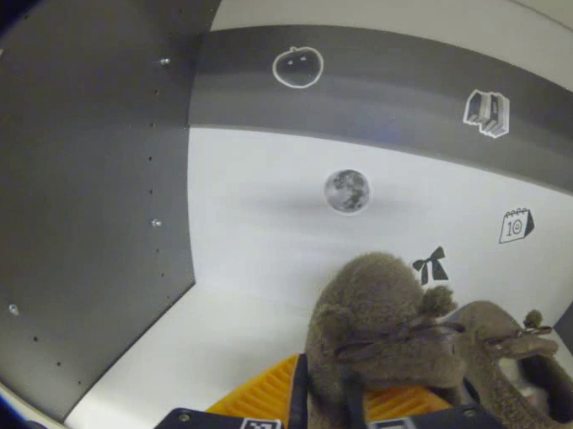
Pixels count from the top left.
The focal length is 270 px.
From the viewpoint of this photo, the spot at pixel x=265, y=174 is 24.8 centimetres away.
From the lens, the white shelf at x=202, y=346 is about 22.9 centimetres away.
Looking through the camera, the spot at pixel x=477, y=278 is about 22.1 centimetres away.
The estimated distance from the white shelf at x=202, y=346 to the spot at pixel x=366, y=164 is 25.1 centimetres.
